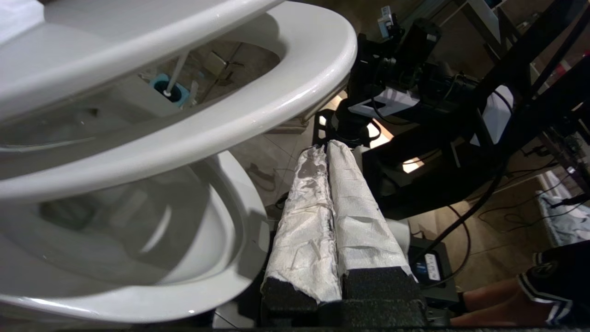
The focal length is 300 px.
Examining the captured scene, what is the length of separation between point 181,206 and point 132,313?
0.793 feet

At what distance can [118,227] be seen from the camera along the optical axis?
0.562m

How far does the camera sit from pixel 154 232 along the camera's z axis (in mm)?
571

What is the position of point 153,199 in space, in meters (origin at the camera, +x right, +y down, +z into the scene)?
(-0.283, 0.059, 0.588)

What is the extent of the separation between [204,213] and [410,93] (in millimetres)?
476

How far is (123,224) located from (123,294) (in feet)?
0.731

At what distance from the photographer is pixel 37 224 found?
0.488 m

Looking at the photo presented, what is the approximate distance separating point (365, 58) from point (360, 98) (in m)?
0.081

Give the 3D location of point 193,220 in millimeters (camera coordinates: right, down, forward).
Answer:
(-202, 99, 584)

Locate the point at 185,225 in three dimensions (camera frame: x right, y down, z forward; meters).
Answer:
(-0.217, 0.109, 0.580)

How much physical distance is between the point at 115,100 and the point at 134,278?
0.977 ft

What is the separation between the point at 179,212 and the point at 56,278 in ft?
0.825

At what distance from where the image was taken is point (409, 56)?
554mm

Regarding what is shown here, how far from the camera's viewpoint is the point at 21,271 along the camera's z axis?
0.330 meters

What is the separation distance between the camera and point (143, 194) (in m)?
0.586

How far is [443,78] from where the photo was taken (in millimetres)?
564

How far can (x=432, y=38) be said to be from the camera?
20.08 inches

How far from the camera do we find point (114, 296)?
0.373m
